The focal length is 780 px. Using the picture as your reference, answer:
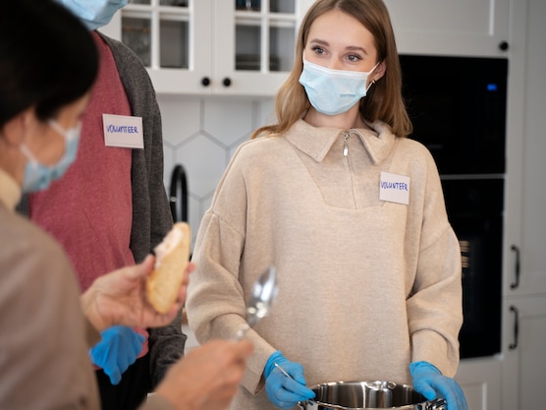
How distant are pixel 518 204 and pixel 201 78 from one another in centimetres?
122

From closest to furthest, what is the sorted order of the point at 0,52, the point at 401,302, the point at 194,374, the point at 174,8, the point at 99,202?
the point at 0,52, the point at 194,374, the point at 99,202, the point at 401,302, the point at 174,8

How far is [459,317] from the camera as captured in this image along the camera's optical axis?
1.65 m

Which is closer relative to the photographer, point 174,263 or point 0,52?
point 0,52

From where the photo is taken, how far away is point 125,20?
262 cm

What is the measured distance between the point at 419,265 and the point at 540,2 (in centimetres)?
161

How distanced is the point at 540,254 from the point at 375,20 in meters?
1.58

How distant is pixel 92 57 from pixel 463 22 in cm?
220

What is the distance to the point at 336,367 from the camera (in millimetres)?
1566

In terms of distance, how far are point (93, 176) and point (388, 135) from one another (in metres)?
0.67

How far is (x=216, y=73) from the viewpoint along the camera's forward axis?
2.68 metres

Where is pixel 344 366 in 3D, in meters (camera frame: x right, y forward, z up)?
(0.14, 1.58, -0.33)

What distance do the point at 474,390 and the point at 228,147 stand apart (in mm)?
1300

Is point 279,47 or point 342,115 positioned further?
point 279,47

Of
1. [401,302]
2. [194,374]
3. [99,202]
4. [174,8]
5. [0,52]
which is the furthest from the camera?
[174,8]

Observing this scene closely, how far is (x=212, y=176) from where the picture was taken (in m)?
3.06

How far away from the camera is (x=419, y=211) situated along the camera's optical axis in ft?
5.45

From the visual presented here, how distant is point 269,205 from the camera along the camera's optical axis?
5.26ft

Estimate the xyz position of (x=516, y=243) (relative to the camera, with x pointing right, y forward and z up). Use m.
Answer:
(0.89, 2.84, -0.14)

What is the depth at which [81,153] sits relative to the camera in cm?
135

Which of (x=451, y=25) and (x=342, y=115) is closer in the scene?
(x=342, y=115)

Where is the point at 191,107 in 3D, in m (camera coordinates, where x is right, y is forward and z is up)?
(-0.31, 3.00, 0.37)

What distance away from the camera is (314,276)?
155cm
